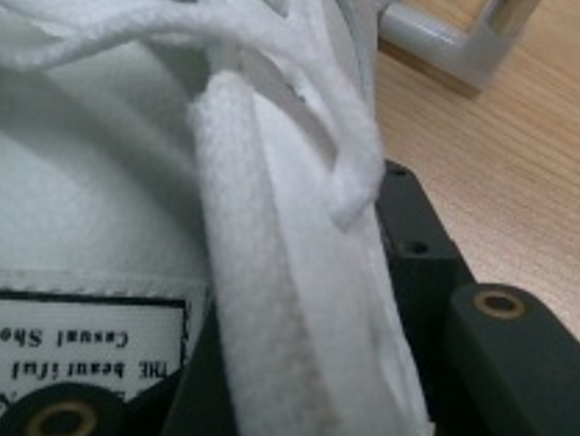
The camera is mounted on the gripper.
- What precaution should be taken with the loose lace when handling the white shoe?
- Avoid snagging the lace.
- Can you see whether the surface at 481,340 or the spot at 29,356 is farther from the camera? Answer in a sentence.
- For the surface at 481,340 versus the spot at 29,356, the deeper object is the spot at 29,356.
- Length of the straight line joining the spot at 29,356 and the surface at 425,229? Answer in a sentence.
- A string stretched from the spot at 29,356 to the surface at 425,229 would measure 6.3 cm.
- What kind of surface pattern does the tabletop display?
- The tabletop displays a light brown wood-grain pattern.
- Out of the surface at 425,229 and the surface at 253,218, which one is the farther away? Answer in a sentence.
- Out of the surface at 425,229 and the surface at 253,218, the one further from the camera is the surface at 425,229.
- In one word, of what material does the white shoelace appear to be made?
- Fabric
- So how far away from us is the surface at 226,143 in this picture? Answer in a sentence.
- The depth at the surface at 226,143 is 7.4 cm.
